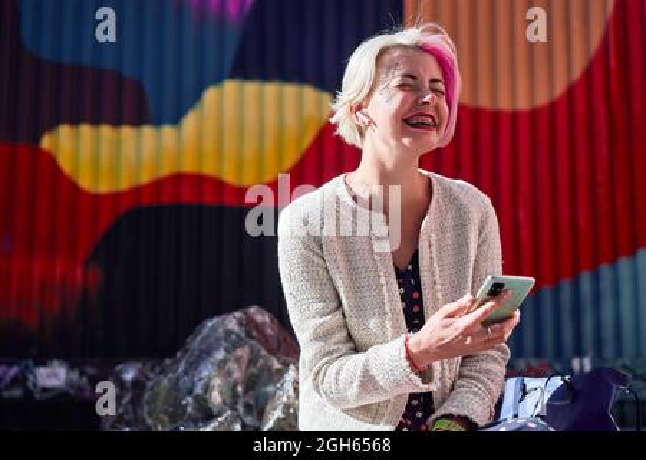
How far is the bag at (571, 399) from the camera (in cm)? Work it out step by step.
Endpoints: (504, 387), (630, 387)
Real span ≈ 19.6 cm
Apparent span = 630 - 504 = 126 px
Focal length ≈ 1520 px
Distance = focal length · real span / apparent span = 1520 · 19.6 / 126 = 236.4 cm
